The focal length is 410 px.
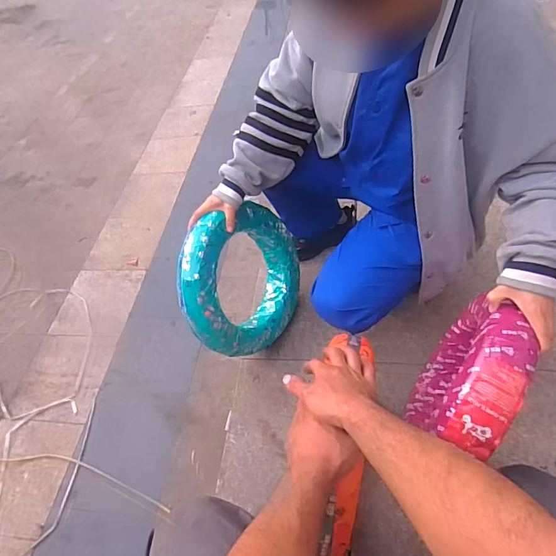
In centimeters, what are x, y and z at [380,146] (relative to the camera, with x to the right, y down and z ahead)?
(19.2, -24.6, 77.6)

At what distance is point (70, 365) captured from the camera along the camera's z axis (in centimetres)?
139.0

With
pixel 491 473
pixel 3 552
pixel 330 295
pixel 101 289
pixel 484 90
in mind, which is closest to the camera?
pixel 491 473

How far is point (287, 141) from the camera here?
0.938m

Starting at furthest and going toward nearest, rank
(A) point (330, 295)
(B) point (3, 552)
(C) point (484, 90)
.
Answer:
1. (B) point (3, 552)
2. (A) point (330, 295)
3. (C) point (484, 90)

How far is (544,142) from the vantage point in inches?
24.98

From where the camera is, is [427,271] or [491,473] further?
[427,271]

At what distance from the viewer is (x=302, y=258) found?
130.7 cm

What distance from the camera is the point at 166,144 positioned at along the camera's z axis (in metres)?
2.135

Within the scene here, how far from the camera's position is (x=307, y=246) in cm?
128.7

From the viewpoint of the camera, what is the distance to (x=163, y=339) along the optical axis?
1.385 meters

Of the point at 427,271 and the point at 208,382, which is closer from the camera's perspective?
the point at 427,271

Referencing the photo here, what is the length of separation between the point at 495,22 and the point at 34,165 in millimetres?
2336

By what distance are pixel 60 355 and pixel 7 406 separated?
0.211 m

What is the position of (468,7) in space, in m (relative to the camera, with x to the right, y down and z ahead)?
(0.262, -0.371, 0.567)

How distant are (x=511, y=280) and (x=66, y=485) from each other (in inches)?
47.64

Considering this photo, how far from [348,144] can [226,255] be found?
880 mm

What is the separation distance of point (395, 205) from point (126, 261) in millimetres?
1166

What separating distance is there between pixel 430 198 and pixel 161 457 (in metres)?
0.986

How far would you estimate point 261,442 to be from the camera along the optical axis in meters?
0.987

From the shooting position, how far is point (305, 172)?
3.904 feet

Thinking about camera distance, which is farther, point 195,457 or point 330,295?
point 195,457

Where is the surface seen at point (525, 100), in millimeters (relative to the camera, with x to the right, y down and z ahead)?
(365, -262, 609)
